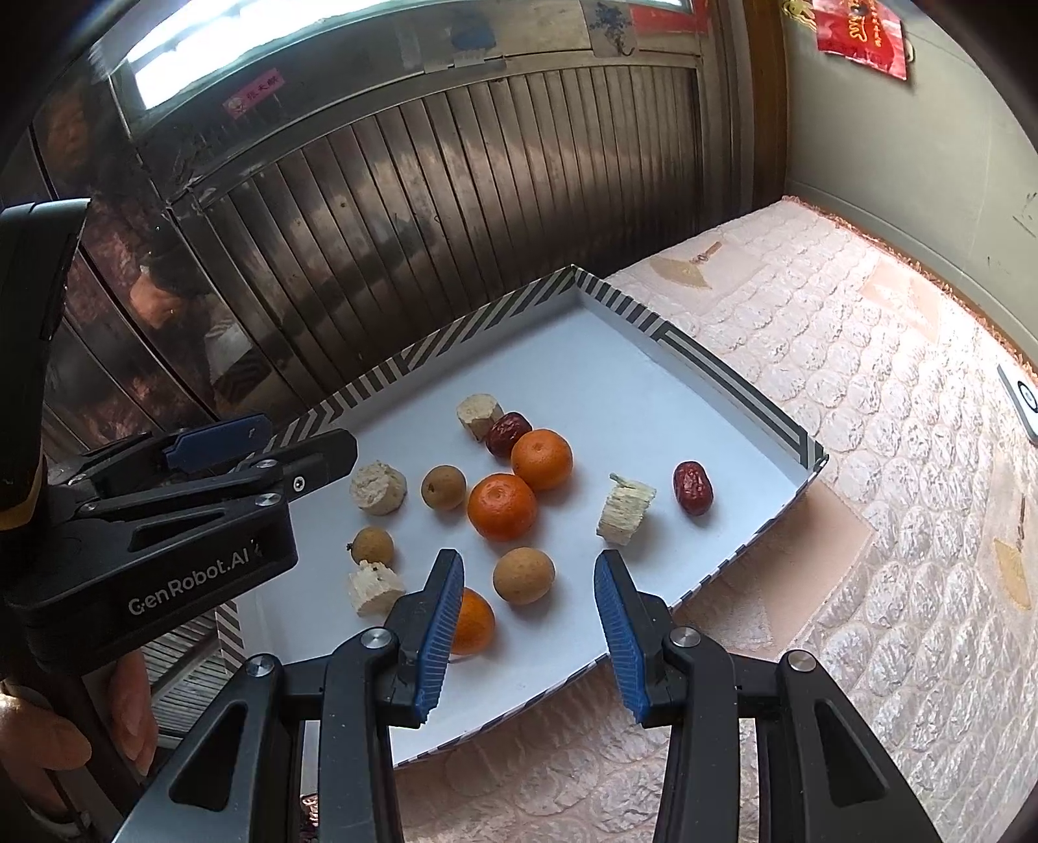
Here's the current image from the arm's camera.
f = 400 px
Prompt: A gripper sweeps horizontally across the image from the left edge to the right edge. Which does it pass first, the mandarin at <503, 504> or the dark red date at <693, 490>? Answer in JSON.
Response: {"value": "the mandarin"}

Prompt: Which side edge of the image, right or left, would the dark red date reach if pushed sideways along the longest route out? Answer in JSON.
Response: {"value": "left"}

